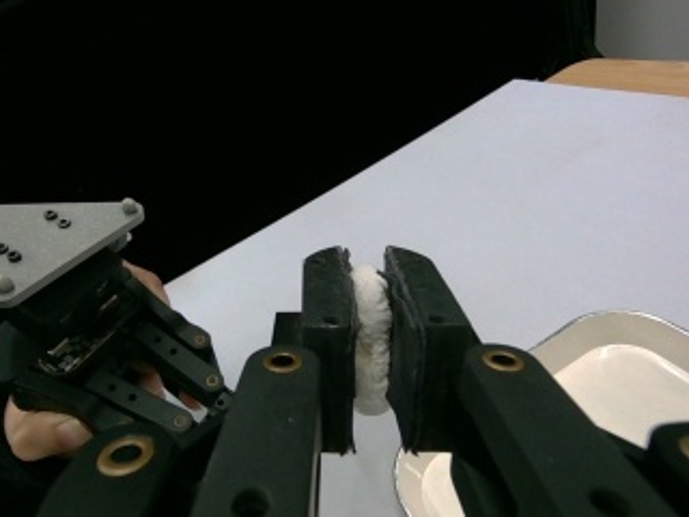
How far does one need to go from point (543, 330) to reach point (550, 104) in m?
0.30

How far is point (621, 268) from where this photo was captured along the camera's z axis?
0.28m

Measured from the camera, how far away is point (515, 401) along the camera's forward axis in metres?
0.06

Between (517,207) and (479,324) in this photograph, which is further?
(517,207)

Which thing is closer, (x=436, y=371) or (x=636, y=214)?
(x=436, y=371)

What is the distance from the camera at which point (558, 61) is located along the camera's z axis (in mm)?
1109

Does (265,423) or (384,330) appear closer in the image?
(265,423)

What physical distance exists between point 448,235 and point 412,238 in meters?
0.03

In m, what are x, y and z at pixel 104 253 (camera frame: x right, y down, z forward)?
(-0.105, -0.002, 0.200)

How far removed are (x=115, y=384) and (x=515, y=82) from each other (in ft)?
1.77

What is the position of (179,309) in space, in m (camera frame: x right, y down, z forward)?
(-0.161, 0.050, 0.450)

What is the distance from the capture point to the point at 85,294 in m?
0.19

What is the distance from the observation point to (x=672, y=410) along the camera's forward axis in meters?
0.21

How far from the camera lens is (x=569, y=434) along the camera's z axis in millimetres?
59

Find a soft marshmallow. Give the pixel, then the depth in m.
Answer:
(369,334), 0.098 m

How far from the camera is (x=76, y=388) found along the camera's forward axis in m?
0.19

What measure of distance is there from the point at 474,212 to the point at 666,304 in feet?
0.53

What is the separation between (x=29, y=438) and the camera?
0.739 ft
